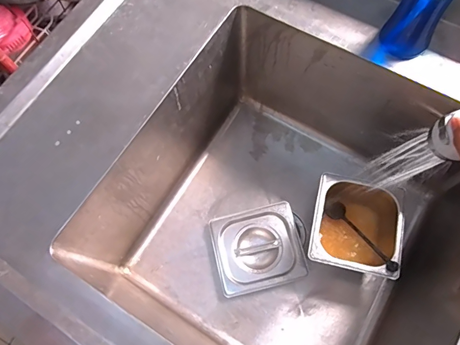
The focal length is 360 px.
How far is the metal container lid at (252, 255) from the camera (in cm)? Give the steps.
Edges: (215, 261), (300, 239)
Actual span ≈ 19.2 cm
Span in pixels = √((300 − 215)² + (261 − 239)²) = 88 px
Distance = focal length × actual span ÷ span in pixels = 360 × 19.2 ÷ 88 = 78.5 cm
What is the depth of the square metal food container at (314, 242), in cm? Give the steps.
Edges: (313, 215), (403, 236)
Actual span ≈ 18.7 cm
Span in pixels = √((403 − 313)² + (236 − 215)²) = 92 px
Distance = focal length × actual span ÷ span in pixels = 360 × 18.7 ÷ 92 = 73.2 cm
